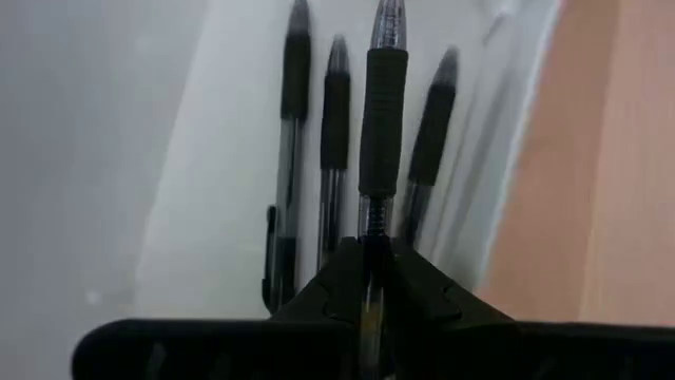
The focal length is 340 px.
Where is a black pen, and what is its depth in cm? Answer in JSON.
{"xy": [282, 216], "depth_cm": 15.1}
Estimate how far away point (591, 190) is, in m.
0.138
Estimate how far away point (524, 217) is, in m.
0.141
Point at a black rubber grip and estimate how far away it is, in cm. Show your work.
Pixel: (387, 59)
Opposite edges: (376, 197), (388, 48)
Apparent size = sqrt((388 - 376)^2 + (197 - 48)^2) = 149 px
Real size ≈ 4.1 cm
Distance = focal length * real size / apparent size = 340 * 4.1 / 149 = 9.4 cm
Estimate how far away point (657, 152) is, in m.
0.136
